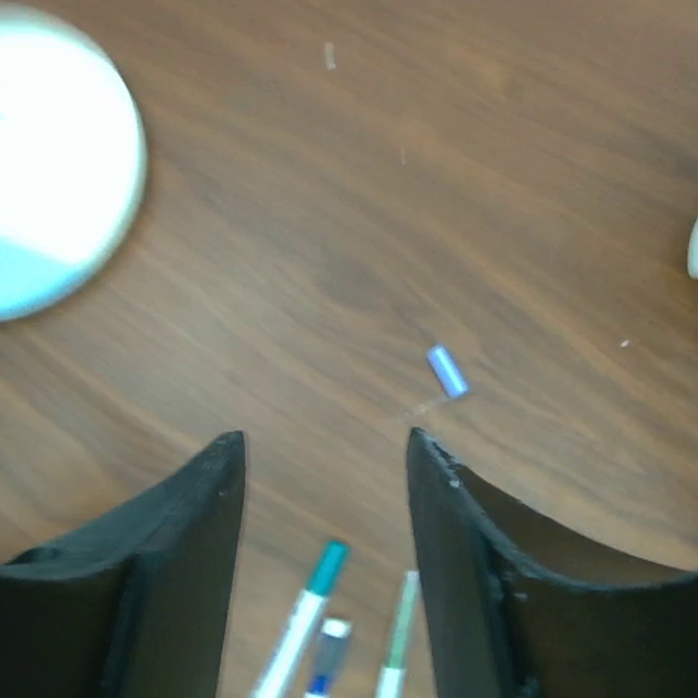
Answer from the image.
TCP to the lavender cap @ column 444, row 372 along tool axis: 0.142 m
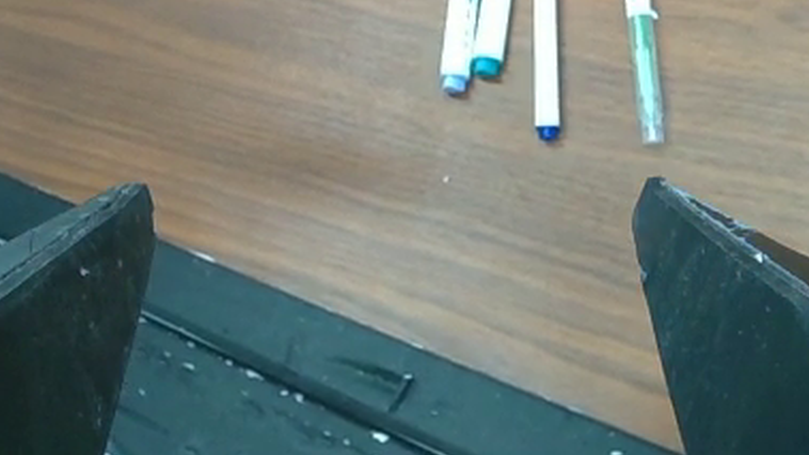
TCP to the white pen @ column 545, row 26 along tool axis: 0.173 m
